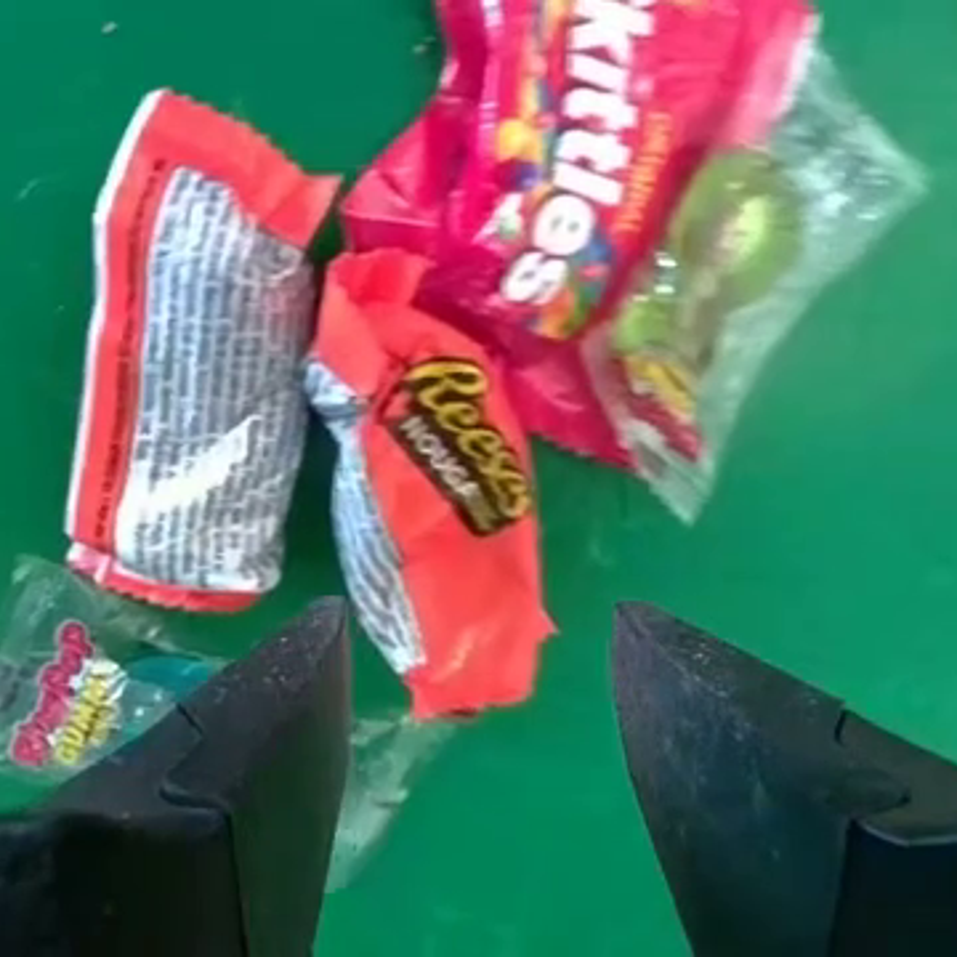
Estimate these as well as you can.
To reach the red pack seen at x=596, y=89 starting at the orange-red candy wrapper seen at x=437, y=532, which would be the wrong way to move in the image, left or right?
left
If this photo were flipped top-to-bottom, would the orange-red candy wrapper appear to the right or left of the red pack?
left
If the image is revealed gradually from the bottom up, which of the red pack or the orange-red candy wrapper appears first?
the orange-red candy wrapper
